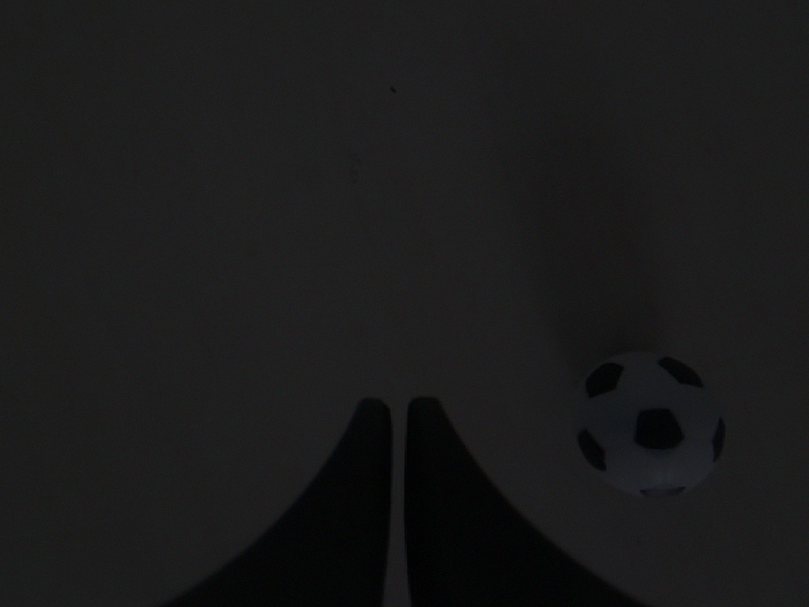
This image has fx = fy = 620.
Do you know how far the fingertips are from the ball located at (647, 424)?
The distance separating the ball located at (647, 424) from the fingertips is 59 millimetres.
